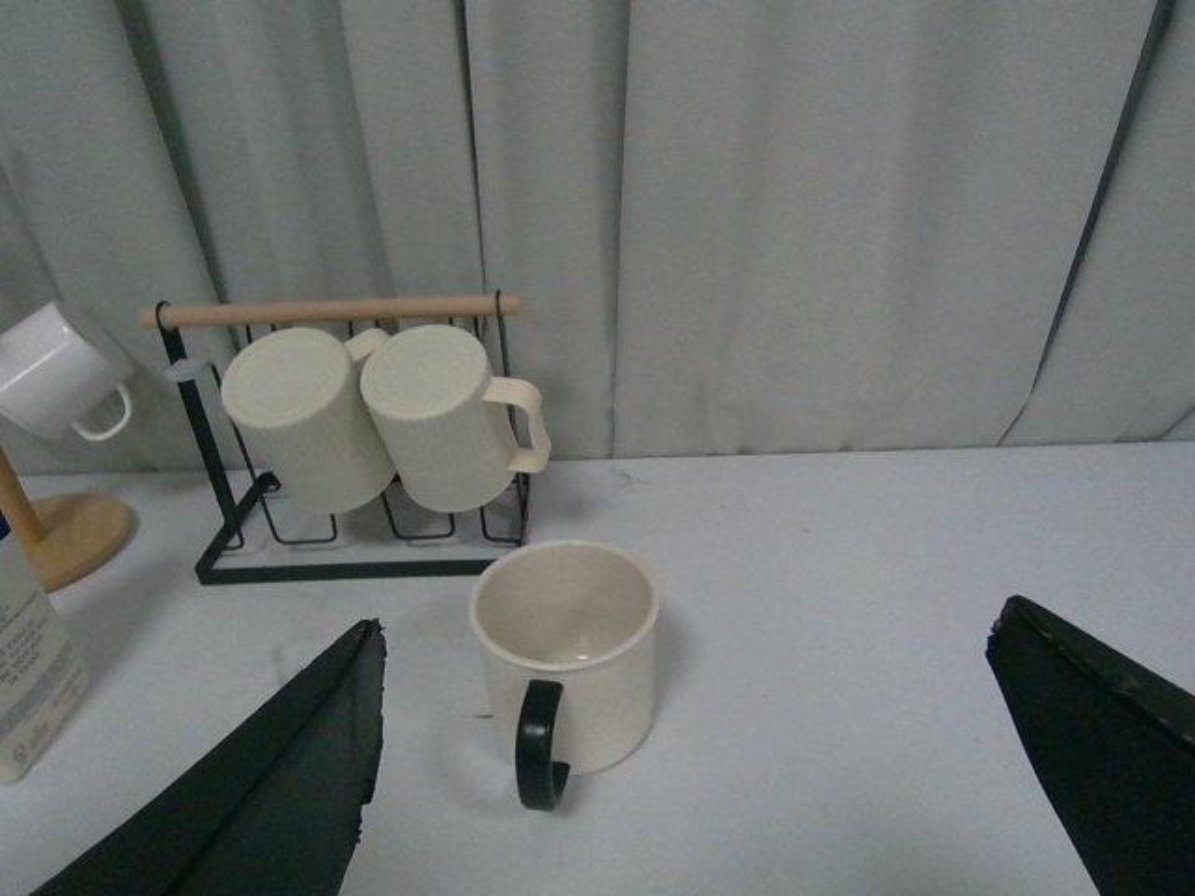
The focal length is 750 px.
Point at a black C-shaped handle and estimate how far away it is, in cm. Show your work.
Location: (536, 740)
Opposite edges: (542, 680), (542, 811)
Apparent size = 811 - 680 = 131 px
True size ≈ 5.8 cm
Distance from the camera = focal length * true size / apparent size = 750 * 5.8 / 131 = 33.2 cm
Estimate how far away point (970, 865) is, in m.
0.331
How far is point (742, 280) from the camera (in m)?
0.534
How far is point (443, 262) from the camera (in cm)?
51.2
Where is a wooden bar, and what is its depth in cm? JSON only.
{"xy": [337, 312], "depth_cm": 48.3}
